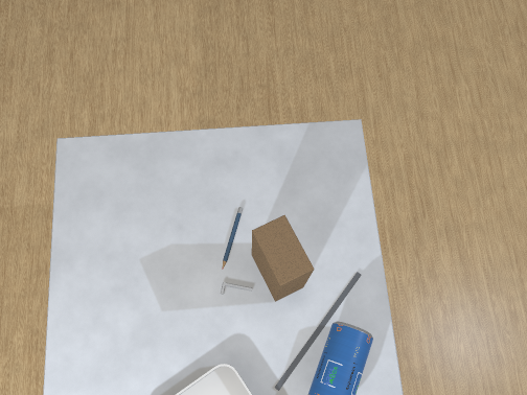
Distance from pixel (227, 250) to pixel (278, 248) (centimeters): 16.9
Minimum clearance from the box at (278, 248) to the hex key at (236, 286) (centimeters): 2.4
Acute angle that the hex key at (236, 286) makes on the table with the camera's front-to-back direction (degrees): 83
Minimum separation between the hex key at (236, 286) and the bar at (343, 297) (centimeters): 12.0
